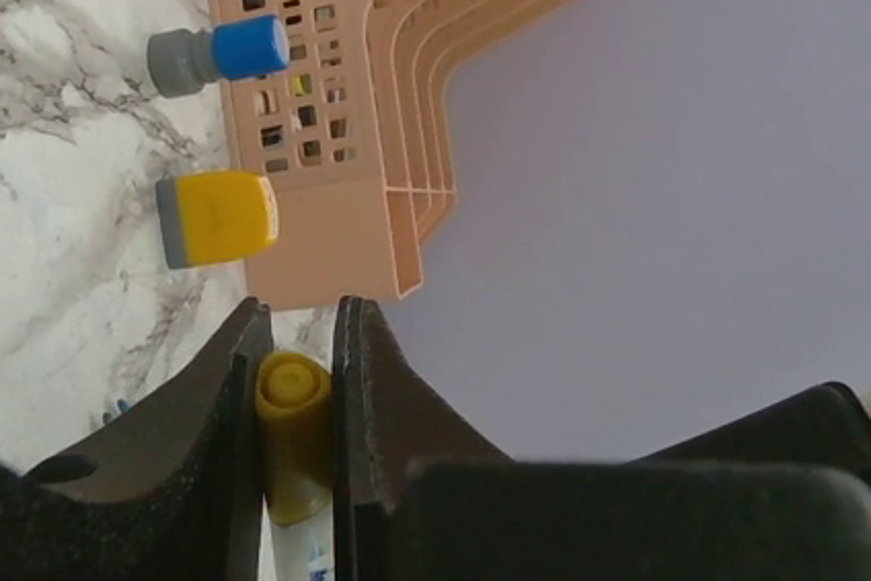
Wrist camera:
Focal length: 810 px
camera to the blue cylinder distance pls
A) 0.38 m
B) 0.71 m
Answer: A) 0.38 m
Does a 0.04 m opening suffice to grasp the blue cylinder across its width?
A) Yes
B) No
Answer: A) Yes
Tell me the actual length of the blue cylinder.
A) 0.04 m
B) 0.01 m
C) 0.02 m
Answer: A) 0.04 m
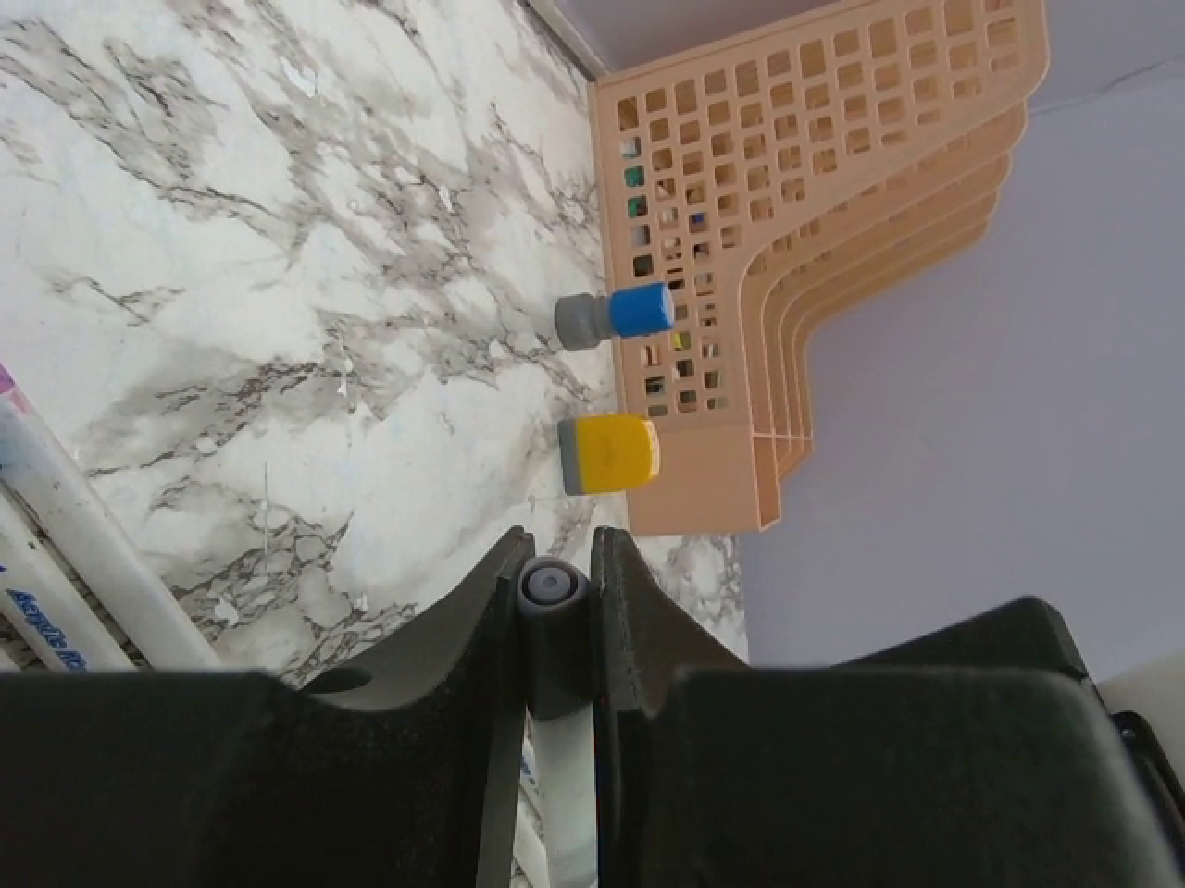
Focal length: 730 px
camera to the white pen seen at (39, 470) distance pls
A) 0.15 m
B) 0.09 m
Answer: A) 0.15 m
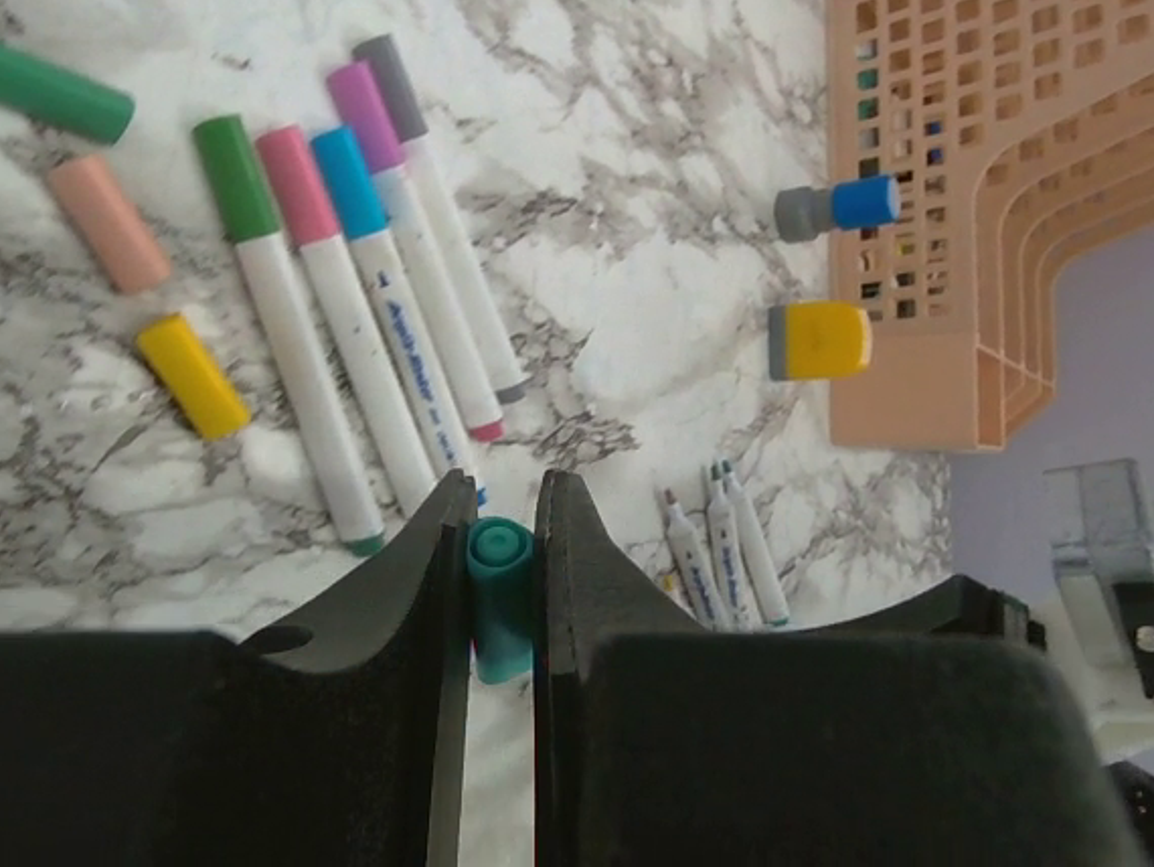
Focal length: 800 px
camera to the yellow block seen at (171, 345) distance pls
A) 1.83 m
B) 0.85 m
C) 0.39 m
D) 0.18 m
Answer: D) 0.18 m
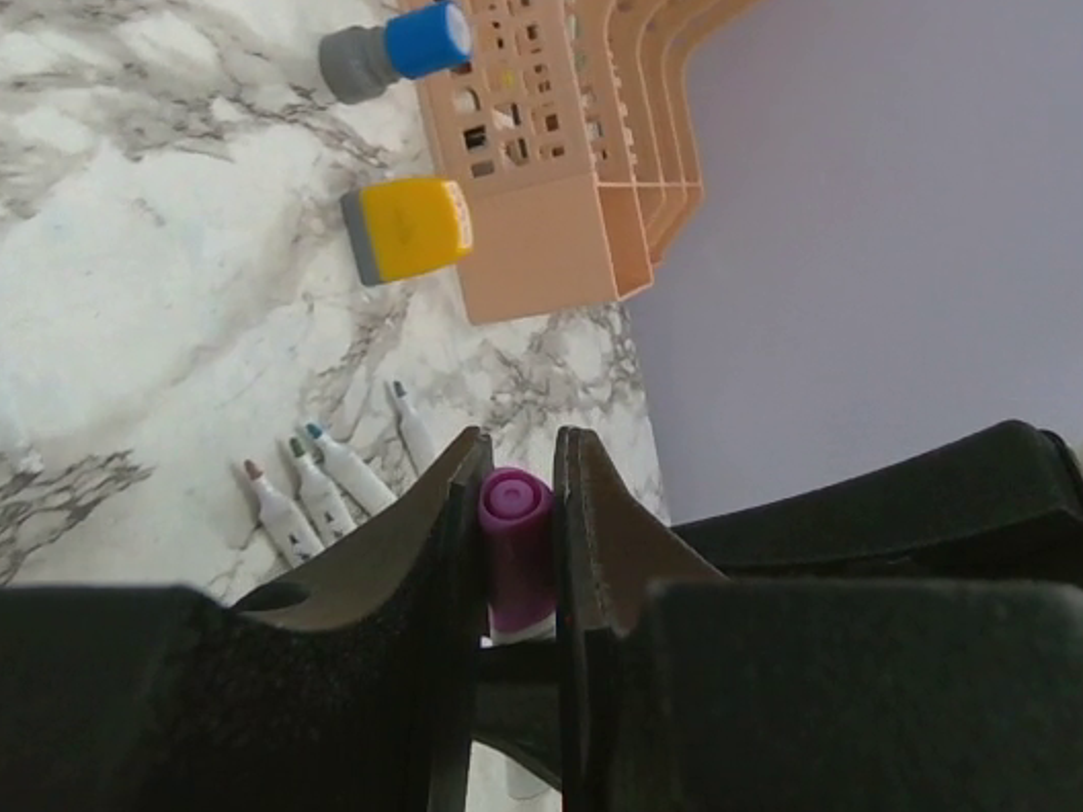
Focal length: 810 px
camera to the white pen seen at (284, 523) distance pls
A) 0.03 m
B) 0.06 m
C) 0.13 m
D) 0.29 m
Answer: D) 0.29 m
